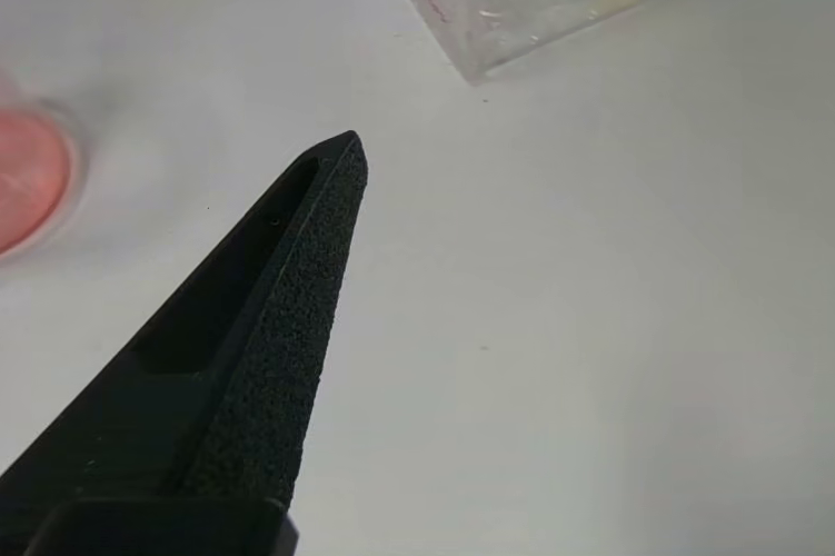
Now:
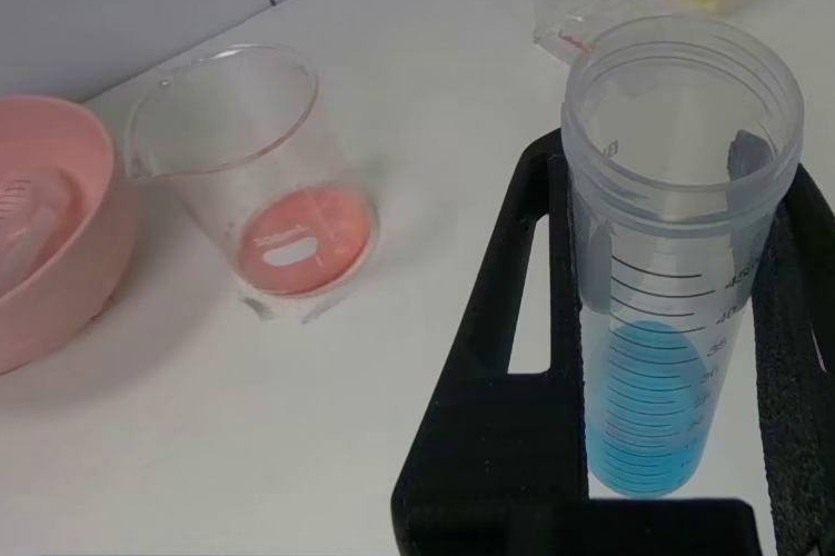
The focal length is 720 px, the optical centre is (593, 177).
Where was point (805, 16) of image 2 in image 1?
[739, 25]
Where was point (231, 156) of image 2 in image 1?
out of view
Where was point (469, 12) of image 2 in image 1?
out of view
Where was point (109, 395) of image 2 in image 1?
out of view
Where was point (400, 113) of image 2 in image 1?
[176, 25]
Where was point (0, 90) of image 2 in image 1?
out of view
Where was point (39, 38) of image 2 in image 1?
out of view
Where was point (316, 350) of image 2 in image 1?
out of view
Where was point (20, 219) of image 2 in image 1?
out of view
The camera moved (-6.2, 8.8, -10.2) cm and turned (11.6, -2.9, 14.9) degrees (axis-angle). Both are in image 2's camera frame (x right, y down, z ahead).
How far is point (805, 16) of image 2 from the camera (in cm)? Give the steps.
In image 1: (739, 25)
Lens distortion: small
With the camera's turn undone = (739, 25) rotated by (-11.6, 2.9, -14.9) degrees = (748, 134)
Shift in y = 134 - 16 = 118 px
Pixels from centre = 134 - 177 = -43 px
Depth = (focal length × move down - pixels from centre × move ahead) / shift = (720 × 8.8 - (-43) × (-10.2)) / 118 = (6336 - 438.6) / 118 = 5897.4 / 118 = 50.0 cm
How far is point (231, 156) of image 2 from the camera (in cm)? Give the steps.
In image 1: out of view, so can't triangulate
Depth ≈ 35.2 cm
